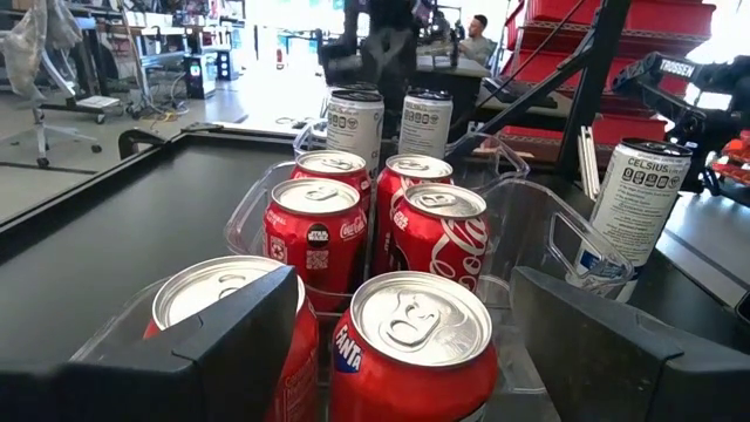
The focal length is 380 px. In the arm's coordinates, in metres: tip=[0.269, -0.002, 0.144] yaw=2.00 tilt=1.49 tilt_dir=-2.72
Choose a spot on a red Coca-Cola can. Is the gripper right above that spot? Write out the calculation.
Red Coca-Cola can: pixel (415, 359)
Going straight down, the gripper lands at: (401, 366)
Offset right in the image ≈ 0.004 m
Offset up in the image ≈ 0.002 m
Image right, in the arm's axes = (cos(yaw), sin(yaw)) = (cos(2.00), sin(2.00)) = (-0.416, 0.909)
Image up, in the arm's axes = (-sin(yaw), cos(yaw)) = (-0.909, -0.416)
Move = offset right * image right + offset up * image up = 0.004 * (-0.416, 0.909) + 0.002 * (-0.909, -0.416) = (-0.003, 0.003) m
Goal = tip + move = (0.269, -0.002) + (-0.003, 0.003) = (0.266, 0.001) m
Distance to move = sqrt((-0.003)^2 + 0.003^2) = 0.004 m
Lined up (within 0.02 m)? 0.004 < 0.02, so yes
